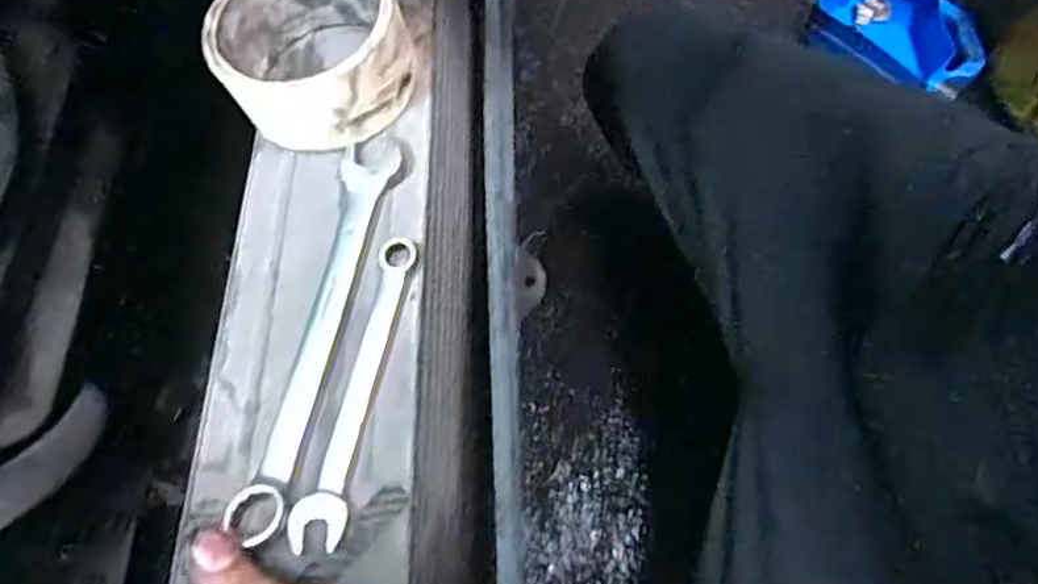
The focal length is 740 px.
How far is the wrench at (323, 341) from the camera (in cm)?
32.5
